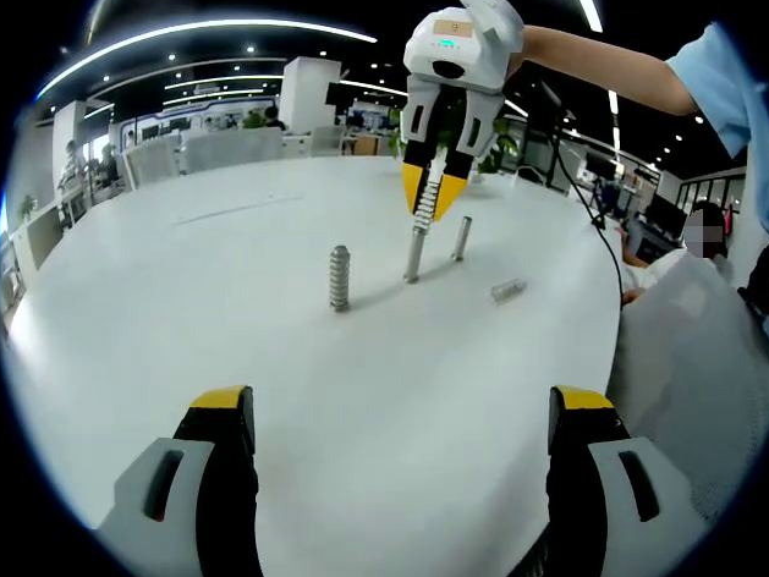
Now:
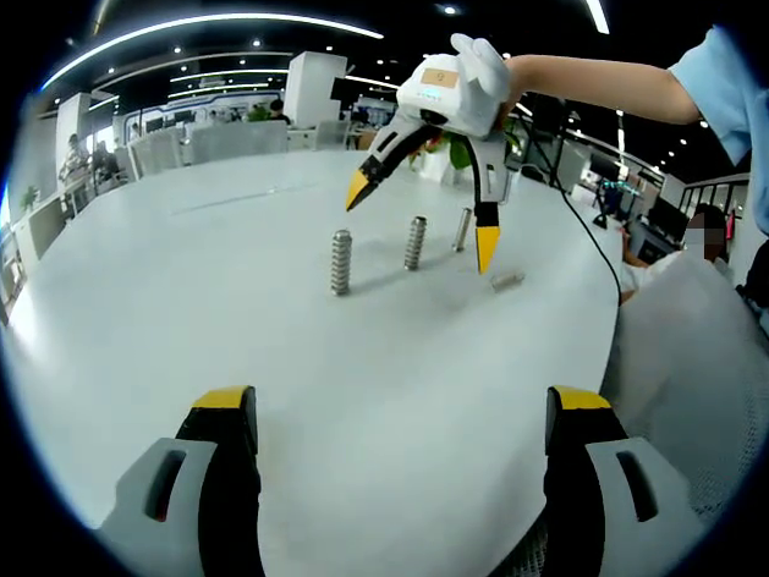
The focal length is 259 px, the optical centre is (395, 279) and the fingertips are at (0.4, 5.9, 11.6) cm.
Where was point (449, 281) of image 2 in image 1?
[449, 293]
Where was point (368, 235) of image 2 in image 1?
[366, 249]
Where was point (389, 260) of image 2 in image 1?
[388, 274]
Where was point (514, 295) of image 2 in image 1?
[515, 304]
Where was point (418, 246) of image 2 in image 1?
[417, 257]
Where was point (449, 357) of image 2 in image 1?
[451, 371]
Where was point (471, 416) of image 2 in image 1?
[474, 427]
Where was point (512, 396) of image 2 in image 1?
[513, 403]
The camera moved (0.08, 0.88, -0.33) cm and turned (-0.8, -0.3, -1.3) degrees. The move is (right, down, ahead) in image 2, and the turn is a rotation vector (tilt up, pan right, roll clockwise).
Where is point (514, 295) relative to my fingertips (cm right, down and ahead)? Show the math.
In image 1: (515, 304)
Lens distortion: small
With the camera's turn undone = (515, 304) rotated by (0.8, 0.3, 1.3) degrees = (516, 303)
Disparity in y = 303 - 295 = 8 px, too small to triangulate
Depth ≈ 27.2 cm
Right of the camera ≈ 13.4 cm
Down from the camera ≈ 1.8 cm
From the fingertips = (right, down, depth) - fingertips = (13.4, 1.8, 27.2) - (0.4, 5.9, 11.6) = (13.0, -4.1, 15.6) cm
If I closed now, would that point be between the fingertips? no
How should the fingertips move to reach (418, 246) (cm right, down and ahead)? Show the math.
In image 1: (417, 257)
Lens distortion: small
With the camera's turn undone = (417, 257) rotated by (0.8, 0.3, 1.3) degrees = (419, 254)
Disparity in y = 254 - 246 = 8 px, too small to triangulate
Depth ≈ 26.6 cm
Right of the camera = (x - centre x) * depth / focal length = (418 - 395) * 26.6 / 259 = 2.4 cm
Down from the camera = (y - centre y) * depth / focal length = (246 - 279) * 26.6 / 259 = -3.4 cm
From the fingertips = (right, down, depth) - fingertips = (2.4, -3.4, 26.6) - (0.4, 5.9, 11.6) = (2.0, -9.3, 15.0) cm
If I closed now, would that point be between the fingertips? no
